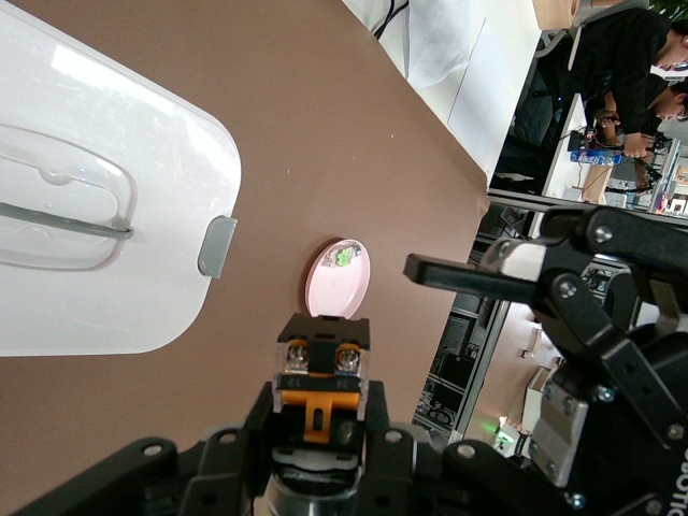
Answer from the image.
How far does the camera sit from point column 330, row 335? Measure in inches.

5.5 inches

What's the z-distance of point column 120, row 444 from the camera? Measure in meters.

0.568 meters

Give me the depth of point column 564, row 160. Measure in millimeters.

2010 millimeters

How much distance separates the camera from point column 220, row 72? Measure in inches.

21.3 inches

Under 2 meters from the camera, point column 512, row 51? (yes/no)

Yes

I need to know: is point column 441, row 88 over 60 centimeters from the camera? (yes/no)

Yes

